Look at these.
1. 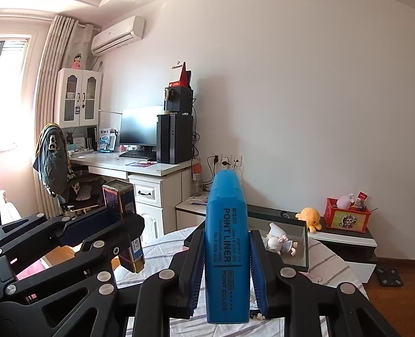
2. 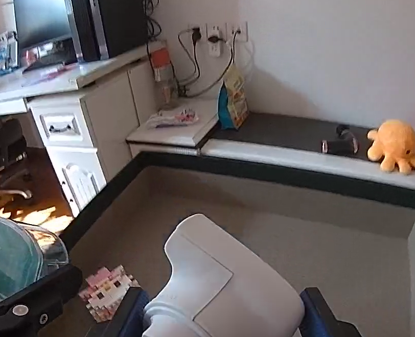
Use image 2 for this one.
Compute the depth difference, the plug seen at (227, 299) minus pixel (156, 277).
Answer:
-0.16 m
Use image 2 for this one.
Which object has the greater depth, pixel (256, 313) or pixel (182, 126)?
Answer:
pixel (182, 126)
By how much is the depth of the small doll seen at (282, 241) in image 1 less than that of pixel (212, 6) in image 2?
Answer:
0.72 m
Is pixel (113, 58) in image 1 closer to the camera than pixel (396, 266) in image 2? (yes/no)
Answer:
no
